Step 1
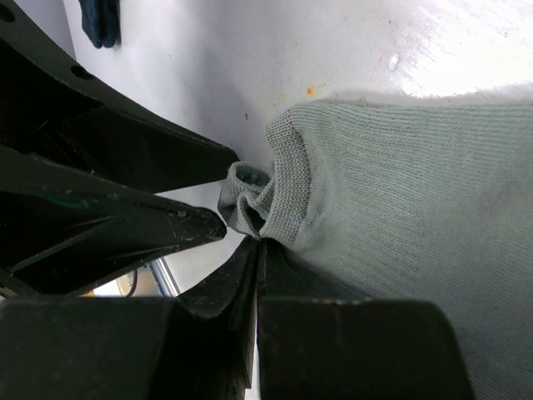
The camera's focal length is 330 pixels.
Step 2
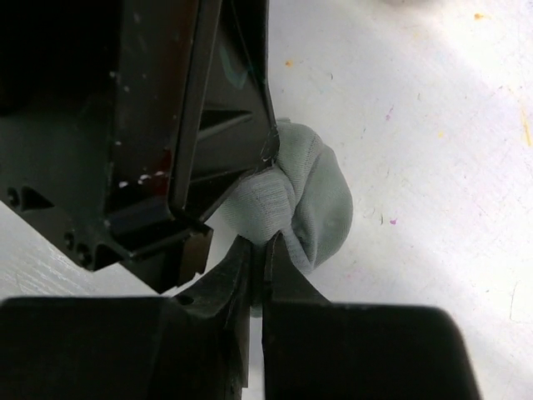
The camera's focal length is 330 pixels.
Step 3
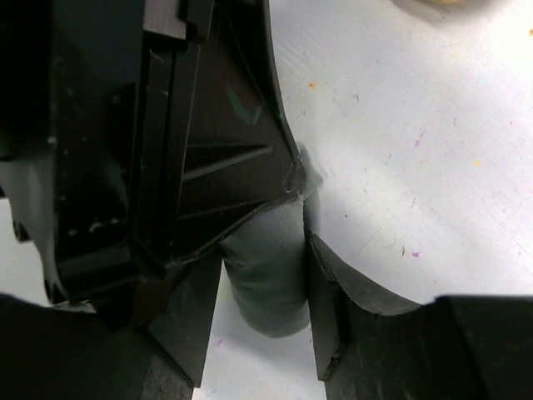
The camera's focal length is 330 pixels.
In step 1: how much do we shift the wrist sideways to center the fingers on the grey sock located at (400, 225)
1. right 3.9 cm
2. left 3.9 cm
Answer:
1
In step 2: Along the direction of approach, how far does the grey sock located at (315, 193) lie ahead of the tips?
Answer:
1.5 cm
